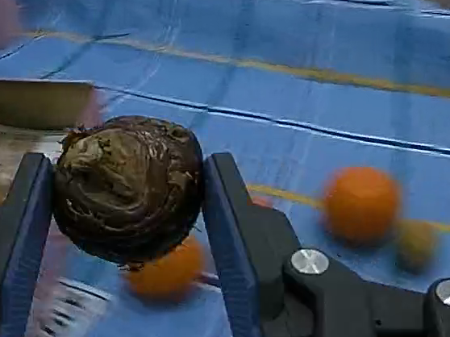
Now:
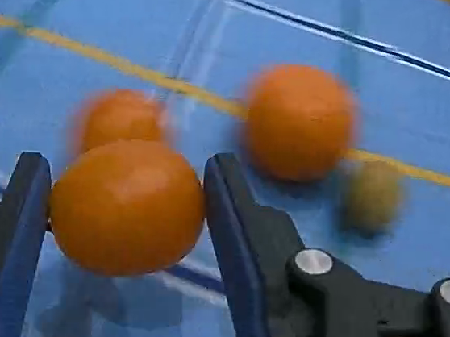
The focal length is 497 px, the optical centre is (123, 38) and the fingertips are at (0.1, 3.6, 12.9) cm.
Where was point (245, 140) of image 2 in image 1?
[325, 222]
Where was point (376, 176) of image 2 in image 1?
[414, 232]
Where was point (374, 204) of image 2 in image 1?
[416, 253]
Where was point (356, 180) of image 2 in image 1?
[403, 239]
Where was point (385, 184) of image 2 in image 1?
[421, 236]
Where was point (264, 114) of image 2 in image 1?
[335, 202]
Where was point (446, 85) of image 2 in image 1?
out of view
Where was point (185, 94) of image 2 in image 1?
[284, 198]
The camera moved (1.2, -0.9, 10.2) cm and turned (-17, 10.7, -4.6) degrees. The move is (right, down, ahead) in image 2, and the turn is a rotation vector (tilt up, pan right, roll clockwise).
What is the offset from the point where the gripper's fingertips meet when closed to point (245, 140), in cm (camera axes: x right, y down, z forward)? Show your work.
In image 1: (325, 222)
Lens distortion: too large to triangulate
Estimated depth ~ 18.2 cm
Right of the camera ~ 4.7 cm
Down from the camera ~ 3.9 cm
From the fingertips = (right, down, depth) - fingertips = (4.7, 3.9, 18.2) - (0.1, 3.6, 12.9) = (4.6, 0.3, 5.3) cm
If I closed now, would that point be between the fingertips? no
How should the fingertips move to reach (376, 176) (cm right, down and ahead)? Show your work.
In image 1: (414, 232)
Lens distortion: too large to triangulate
Estimated depth ~ 15.9 cm
Right of the camera ~ 9.2 cm
Down from the camera ~ 5.0 cm
From the fingertips = (right, down, depth) - fingertips = (9.2, 5.0, 15.9) - (0.1, 3.6, 12.9) = (9.1, 1.4, 3.0) cm
If I closed now, would that point be between the fingertips? no
